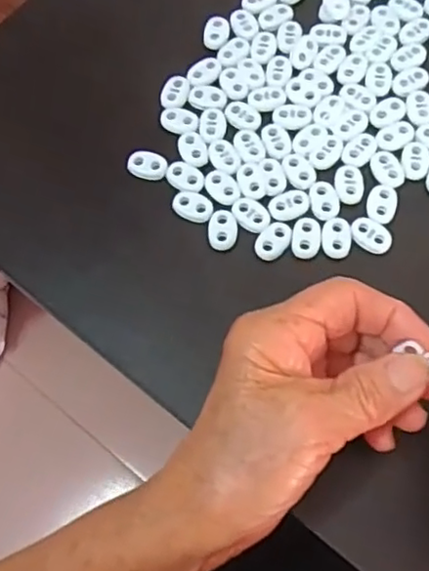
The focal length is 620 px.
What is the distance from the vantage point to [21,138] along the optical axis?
38.9 centimetres

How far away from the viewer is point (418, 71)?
1.175ft

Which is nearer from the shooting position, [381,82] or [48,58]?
[381,82]

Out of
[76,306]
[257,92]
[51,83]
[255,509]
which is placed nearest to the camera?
[255,509]

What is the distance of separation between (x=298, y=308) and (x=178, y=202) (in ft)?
0.417

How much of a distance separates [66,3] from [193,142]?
0.157 metres

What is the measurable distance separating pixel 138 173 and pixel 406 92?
0.161 m

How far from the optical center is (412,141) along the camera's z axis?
1.124 feet

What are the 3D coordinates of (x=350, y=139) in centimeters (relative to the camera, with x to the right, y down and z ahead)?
(7.7, -8.3, 34.6)

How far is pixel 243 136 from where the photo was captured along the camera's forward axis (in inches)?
13.83

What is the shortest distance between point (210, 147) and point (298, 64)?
3.02 inches

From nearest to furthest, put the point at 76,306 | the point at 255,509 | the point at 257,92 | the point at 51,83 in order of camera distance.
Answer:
the point at 255,509 → the point at 76,306 → the point at 257,92 → the point at 51,83

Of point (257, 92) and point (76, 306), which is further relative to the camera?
point (257, 92)

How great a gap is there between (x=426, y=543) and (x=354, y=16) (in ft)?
0.974

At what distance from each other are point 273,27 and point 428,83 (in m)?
0.100

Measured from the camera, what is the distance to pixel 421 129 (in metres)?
0.344

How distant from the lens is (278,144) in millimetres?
348

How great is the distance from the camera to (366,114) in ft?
1.152

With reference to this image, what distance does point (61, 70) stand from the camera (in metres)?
0.415

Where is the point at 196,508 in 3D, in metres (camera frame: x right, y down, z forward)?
(-0.006, 0.078, 0.223)

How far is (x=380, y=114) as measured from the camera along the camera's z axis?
0.350 metres

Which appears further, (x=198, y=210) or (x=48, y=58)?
(x=48, y=58)

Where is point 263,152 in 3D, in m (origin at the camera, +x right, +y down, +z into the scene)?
(0.028, -0.075, 0.347)
